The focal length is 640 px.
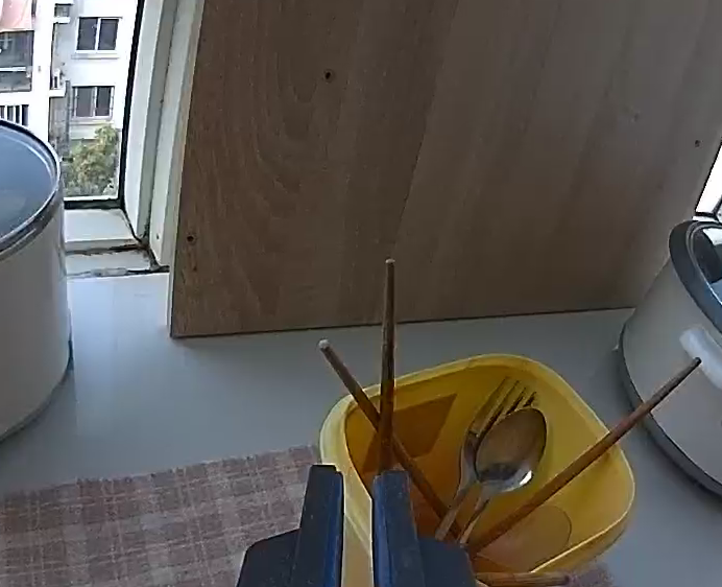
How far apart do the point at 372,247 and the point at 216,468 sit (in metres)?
0.210

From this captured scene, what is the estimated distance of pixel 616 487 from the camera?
0.292 meters

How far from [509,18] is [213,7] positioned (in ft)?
0.709

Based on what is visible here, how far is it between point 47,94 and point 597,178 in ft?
1.585

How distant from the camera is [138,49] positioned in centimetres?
44.8

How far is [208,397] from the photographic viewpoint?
17.37 inches

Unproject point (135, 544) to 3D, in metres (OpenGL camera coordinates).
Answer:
(-0.131, -0.144, -0.336)

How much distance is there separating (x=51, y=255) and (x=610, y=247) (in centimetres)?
51.8

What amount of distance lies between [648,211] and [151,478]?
0.533 meters

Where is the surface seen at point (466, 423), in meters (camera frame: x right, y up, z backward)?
(0.060, -0.072, -0.353)

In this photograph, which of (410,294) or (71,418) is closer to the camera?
(71,418)

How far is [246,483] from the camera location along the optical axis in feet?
1.285

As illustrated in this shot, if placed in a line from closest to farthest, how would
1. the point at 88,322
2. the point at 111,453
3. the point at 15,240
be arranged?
the point at 15,240, the point at 111,453, the point at 88,322

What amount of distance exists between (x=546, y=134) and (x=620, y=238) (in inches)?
6.94

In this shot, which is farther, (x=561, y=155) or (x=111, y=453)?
(x=561, y=155)

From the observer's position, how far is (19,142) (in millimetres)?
355

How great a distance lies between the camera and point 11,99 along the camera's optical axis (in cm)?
44.2

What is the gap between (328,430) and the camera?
27.2 centimetres

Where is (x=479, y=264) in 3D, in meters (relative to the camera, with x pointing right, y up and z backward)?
(0.104, 0.026, -0.561)

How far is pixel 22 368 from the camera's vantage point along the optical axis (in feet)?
1.112

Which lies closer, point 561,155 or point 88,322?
point 88,322

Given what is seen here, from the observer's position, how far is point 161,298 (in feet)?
1.660

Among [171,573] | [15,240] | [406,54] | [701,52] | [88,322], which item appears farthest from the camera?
[701,52]
